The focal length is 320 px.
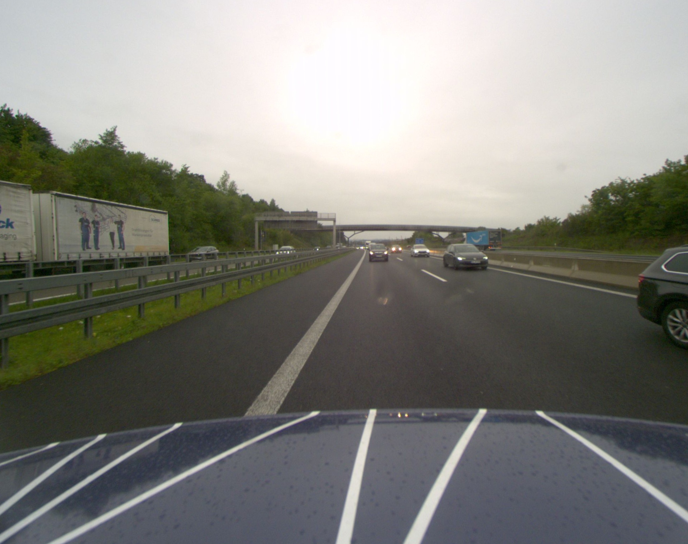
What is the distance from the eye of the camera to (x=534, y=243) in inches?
2293

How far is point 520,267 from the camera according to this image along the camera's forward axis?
16.3 meters

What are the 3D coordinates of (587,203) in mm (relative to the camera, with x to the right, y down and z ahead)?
(41669, -11560, 51067)

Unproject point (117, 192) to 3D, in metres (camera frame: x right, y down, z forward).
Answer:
(-30.87, -11.00, 47.12)

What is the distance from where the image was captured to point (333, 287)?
43.1 feet

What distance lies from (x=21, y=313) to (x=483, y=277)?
1516 cm

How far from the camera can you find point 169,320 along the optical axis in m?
8.05

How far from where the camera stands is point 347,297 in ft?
34.4

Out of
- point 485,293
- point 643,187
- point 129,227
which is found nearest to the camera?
point 485,293

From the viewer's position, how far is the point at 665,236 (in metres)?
32.0

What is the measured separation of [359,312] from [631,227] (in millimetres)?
46101

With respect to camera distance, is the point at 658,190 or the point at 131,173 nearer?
the point at 658,190

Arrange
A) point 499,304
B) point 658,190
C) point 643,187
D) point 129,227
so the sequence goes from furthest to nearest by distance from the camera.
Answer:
point 643,187 → point 658,190 → point 129,227 → point 499,304

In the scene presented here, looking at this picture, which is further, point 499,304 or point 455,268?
point 455,268

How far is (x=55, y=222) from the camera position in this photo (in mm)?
15605

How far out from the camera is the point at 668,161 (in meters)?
30.5

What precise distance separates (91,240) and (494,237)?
57.4m

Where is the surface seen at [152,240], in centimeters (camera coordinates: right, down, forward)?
(-1203, -206, 2186)

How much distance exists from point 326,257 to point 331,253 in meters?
0.77

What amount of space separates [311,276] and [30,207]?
39.4 ft

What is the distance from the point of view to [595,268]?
35.2 feet

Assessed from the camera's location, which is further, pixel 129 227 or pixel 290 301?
pixel 129 227

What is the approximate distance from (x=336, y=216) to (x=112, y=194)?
36166mm
